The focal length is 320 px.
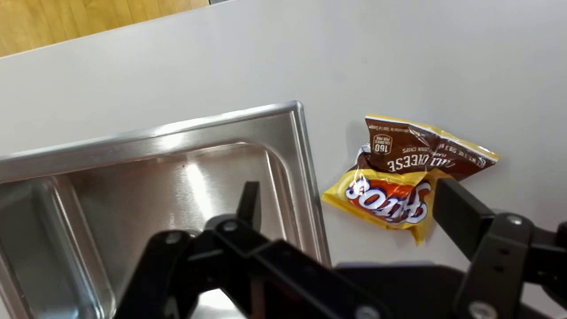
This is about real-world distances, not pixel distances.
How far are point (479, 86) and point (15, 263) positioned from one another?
629 millimetres

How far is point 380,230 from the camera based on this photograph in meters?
0.369

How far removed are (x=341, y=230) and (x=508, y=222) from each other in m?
0.268

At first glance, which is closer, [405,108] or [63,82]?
[405,108]

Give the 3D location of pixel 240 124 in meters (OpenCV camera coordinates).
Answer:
(-0.049, -0.039, 0.354)

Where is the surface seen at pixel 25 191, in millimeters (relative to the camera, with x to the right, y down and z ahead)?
(-385, 46, 482)

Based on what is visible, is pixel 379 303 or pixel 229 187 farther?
pixel 229 187

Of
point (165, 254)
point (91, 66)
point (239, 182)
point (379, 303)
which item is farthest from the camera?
point (239, 182)

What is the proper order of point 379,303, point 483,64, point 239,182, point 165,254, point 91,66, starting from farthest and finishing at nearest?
point 239,182, point 91,66, point 483,64, point 165,254, point 379,303

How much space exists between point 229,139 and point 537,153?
1.038 ft

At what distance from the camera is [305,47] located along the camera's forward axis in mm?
326

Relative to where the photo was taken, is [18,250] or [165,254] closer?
[165,254]

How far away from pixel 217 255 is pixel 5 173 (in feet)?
1.494

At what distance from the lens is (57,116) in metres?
0.385

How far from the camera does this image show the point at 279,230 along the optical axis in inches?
17.06

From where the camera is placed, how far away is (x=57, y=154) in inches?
15.76

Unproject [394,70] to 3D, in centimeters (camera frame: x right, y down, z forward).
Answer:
(10.8, -8.9, 32.1)

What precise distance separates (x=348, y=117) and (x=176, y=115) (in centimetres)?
18.9

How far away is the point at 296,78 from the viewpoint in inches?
13.21

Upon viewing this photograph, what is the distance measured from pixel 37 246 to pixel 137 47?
1.183 feet

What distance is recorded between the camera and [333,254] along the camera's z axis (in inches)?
15.20

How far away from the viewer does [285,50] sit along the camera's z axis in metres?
0.329

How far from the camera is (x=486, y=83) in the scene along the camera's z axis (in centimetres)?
31.4
